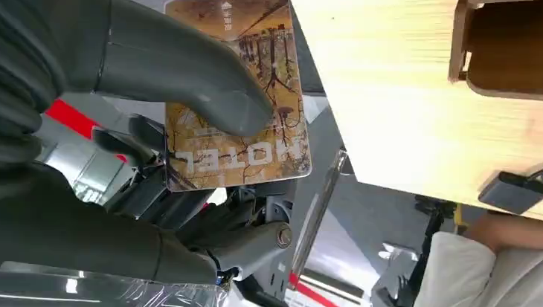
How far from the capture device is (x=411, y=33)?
271 millimetres

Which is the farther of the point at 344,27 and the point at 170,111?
the point at 344,27

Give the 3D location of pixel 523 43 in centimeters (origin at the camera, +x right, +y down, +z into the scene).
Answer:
(9.8, -4.3, 12.8)

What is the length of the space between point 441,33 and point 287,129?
0.210 meters

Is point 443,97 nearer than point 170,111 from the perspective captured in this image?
No

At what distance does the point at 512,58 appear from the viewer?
0.413ft

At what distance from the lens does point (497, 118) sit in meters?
0.314

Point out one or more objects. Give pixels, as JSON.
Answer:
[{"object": "card", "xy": [245, 141]}]

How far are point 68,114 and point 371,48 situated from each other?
75.6cm

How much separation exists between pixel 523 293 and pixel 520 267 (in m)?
0.048

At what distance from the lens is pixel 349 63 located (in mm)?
325

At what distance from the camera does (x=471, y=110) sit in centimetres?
31.9

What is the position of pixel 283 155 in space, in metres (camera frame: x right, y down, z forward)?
(0.004, 0.001, 0.119)

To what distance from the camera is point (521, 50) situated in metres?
0.127

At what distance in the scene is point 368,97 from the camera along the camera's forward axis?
1.171 ft

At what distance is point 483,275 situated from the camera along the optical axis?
63.5cm

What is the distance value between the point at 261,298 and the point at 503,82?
1237 mm

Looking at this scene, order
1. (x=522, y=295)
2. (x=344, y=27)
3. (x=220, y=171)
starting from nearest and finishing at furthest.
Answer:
(x=220, y=171), (x=344, y=27), (x=522, y=295)
